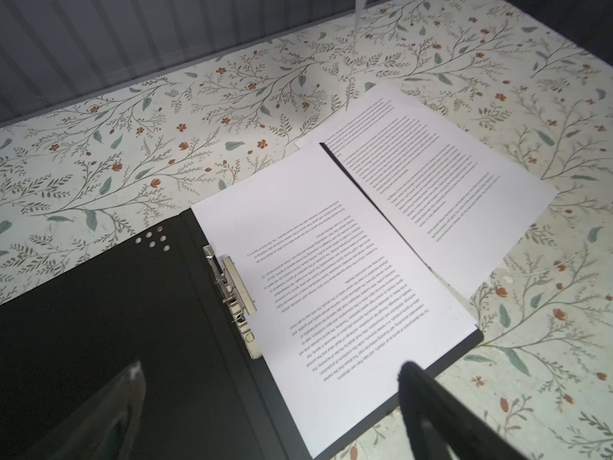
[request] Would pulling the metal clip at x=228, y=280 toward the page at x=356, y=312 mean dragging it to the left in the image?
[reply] no
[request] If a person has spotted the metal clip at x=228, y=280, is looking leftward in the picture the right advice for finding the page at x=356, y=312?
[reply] no
